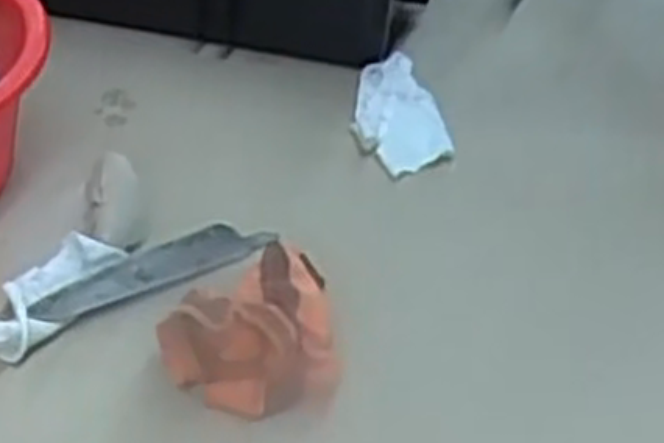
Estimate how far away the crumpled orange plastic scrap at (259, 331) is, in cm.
43.4
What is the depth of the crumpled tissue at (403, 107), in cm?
56.2
